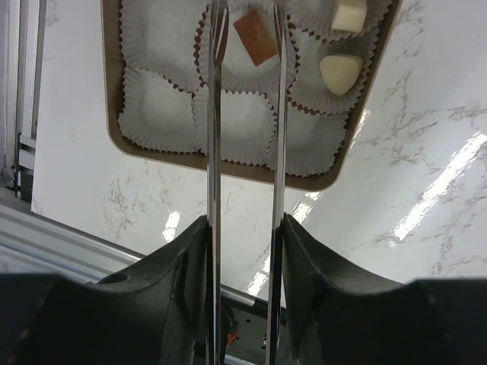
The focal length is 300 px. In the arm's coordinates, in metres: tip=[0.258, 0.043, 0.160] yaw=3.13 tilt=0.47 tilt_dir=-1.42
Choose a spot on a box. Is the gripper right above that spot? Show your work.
Box: pixel (195, 161)
Spot straight below the gripper: (257, 149)
Offset right in the image ≈ -0.052 m
Offset up in the image ≈ -0.007 m
Image right, in the arm's axes = (cos(yaw), sin(yaw)) = (cos(3.13), sin(3.13)) = (-1.000, 0.012)
Image up, in the arm's axes = (-sin(yaw), cos(yaw)) = (-0.012, -1.000)
Move = offset right * image right + offset up * image up = -0.052 * (-1.000, 0.012) + (-0.007) * (-0.012, -1.000) = (0.052, 0.006) m
New position = tip + move = (0.258, 0.043) + (0.052, 0.006) = (0.310, 0.049) m
Length of the move = sqrt(0.052^2 + 0.006^2) = 0.052 m
Lined up (within 0.02 m)? 0.052 >= 0.02, so no
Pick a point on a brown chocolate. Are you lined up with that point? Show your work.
Brown chocolate: pixel (259, 45)
Spot straight below the gripper: (257, 149)
Offset right in the image ≈ 0.001 m
Offset up in the image ≈ 0.082 m
Image right, in the arm's axes = (cos(yaw), sin(yaw)) = (cos(3.13), sin(3.13)) = (-1.000, 0.012)
Image up, in the arm's axes = (-sin(yaw), cos(yaw)) = (-0.012, -1.000)
Move = offset right * image right + offset up * image up = 0.001 * (-1.000, 0.012) + 0.082 * (-0.012, -1.000) = (-0.002, -0.082) m
New position = tip + move = (0.258, 0.043) + (-0.002, -0.082) = (0.256, -0.039) m
Length of the move = sqrt((-0.002)^2 + (-0.082)^2) = 0.082 m
Lined up (within 0.02 m)? 0.082 >= 0.02, so no
